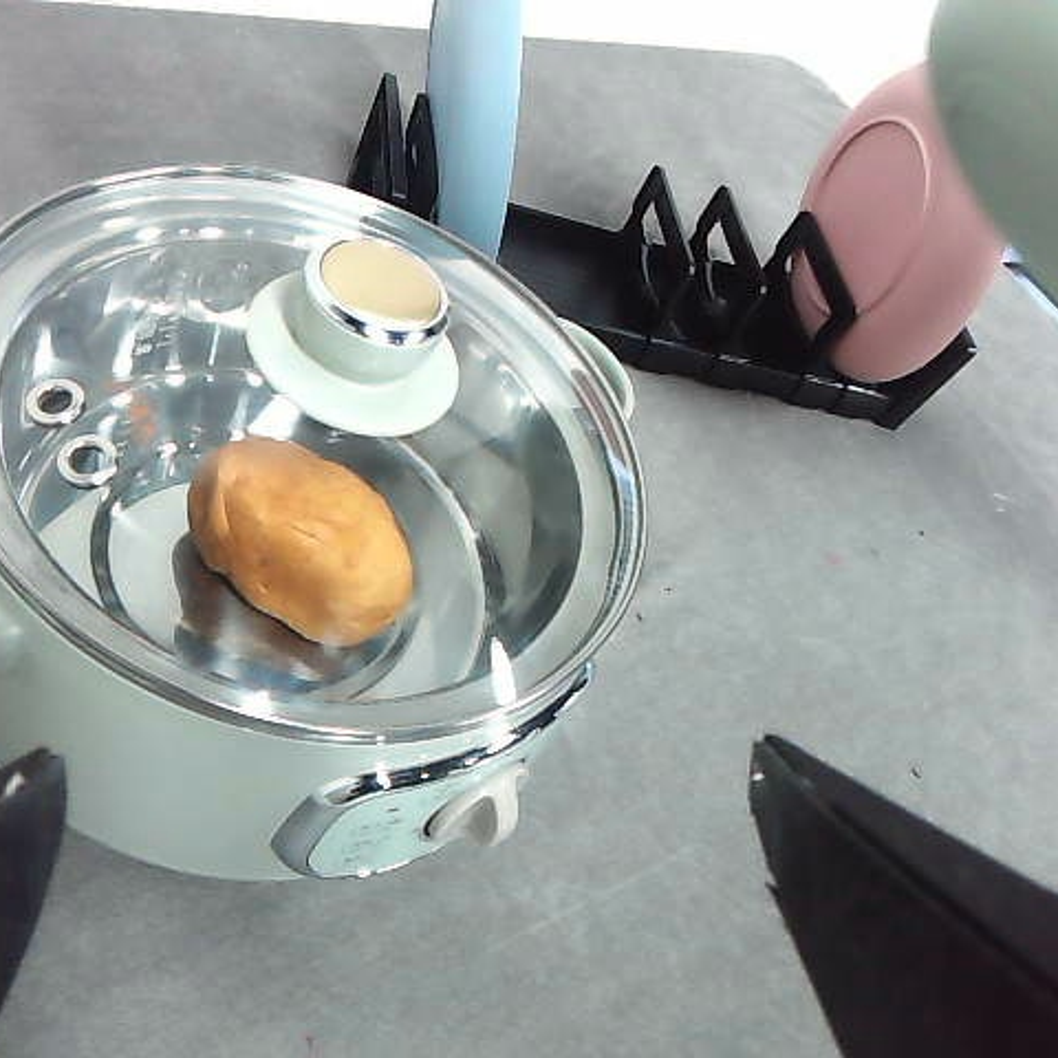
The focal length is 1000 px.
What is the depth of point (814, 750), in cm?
51.6
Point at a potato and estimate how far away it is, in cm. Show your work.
Position in the image: (289, 523)
Opposite edges: (197, 474), (406, 602)
Size in the image = √((406 - 197)² + (602 - 474)²) = 245 px
True size ≈ 9.1 cm
Depth = focal length · true size / size in the image = 1000 · 9.1 / 245 = 37.1 cm
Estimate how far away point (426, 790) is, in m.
0.304
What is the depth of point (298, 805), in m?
0.299
